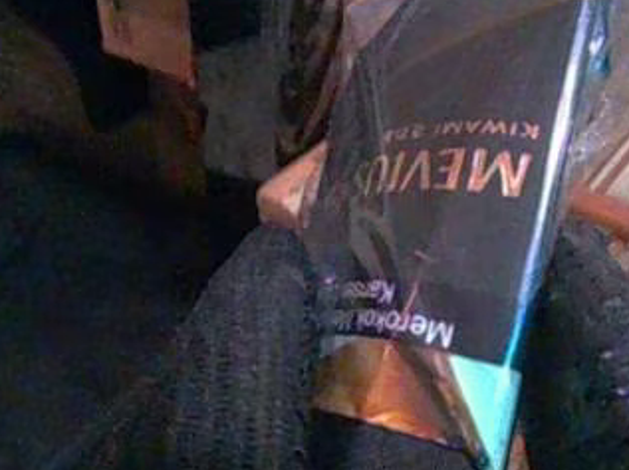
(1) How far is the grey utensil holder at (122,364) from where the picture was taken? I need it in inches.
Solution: no grey utensil holder in this image
